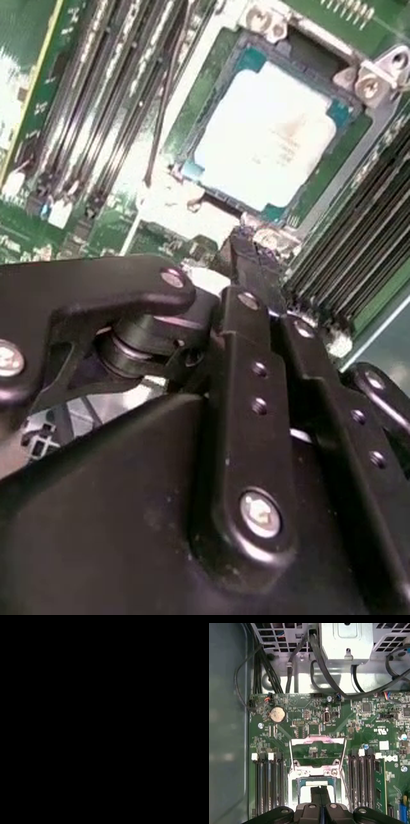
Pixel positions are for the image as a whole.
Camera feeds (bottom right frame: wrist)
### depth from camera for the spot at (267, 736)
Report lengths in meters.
0.226

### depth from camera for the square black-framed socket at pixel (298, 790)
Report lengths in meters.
0.215

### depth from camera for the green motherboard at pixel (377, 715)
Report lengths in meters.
0.231

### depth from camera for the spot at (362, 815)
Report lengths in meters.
0.100

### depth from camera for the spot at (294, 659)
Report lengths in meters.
0.247

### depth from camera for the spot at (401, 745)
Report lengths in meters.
0.227

